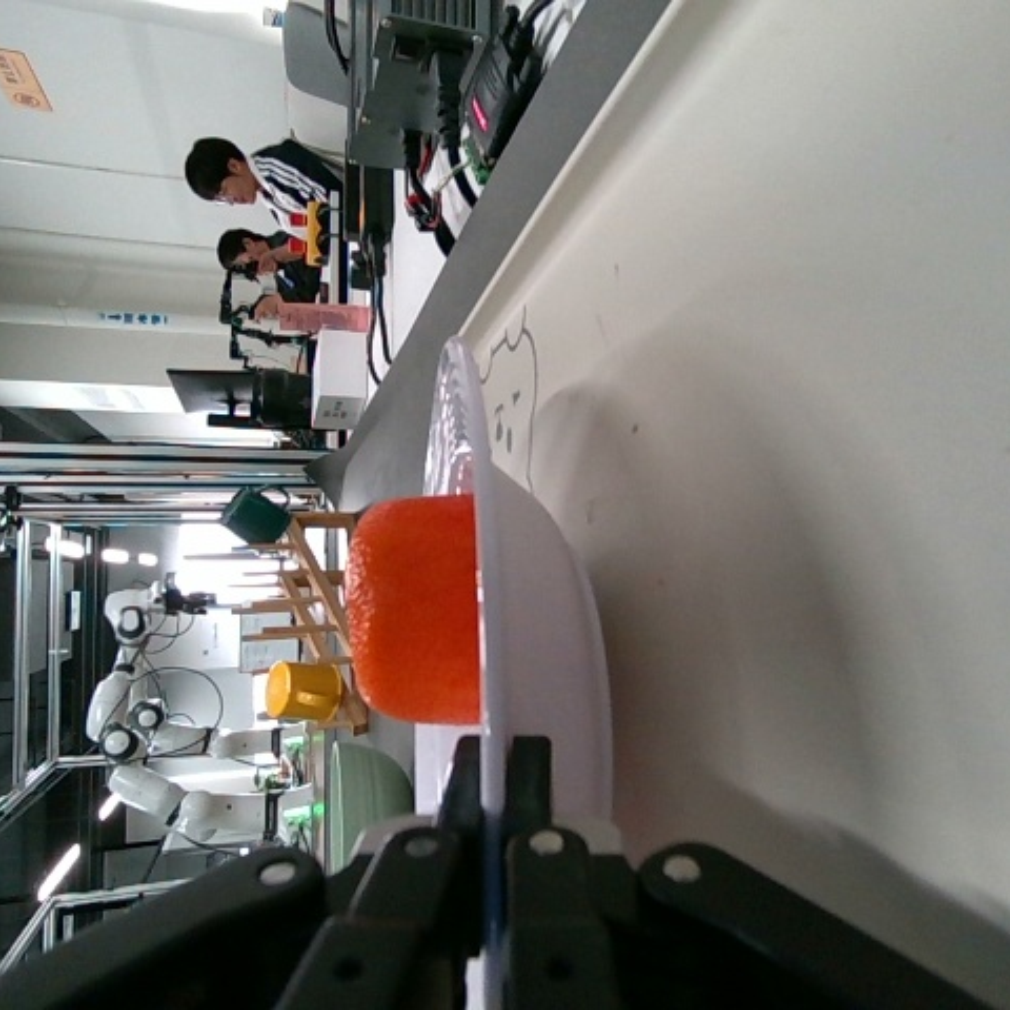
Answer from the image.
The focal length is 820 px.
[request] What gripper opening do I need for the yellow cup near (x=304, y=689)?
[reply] Looks like 2.5 inches.
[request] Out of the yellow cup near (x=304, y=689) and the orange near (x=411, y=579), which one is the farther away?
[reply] The yellow cup is further away.
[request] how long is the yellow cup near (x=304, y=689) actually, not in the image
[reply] About 3.6 inches, I think.
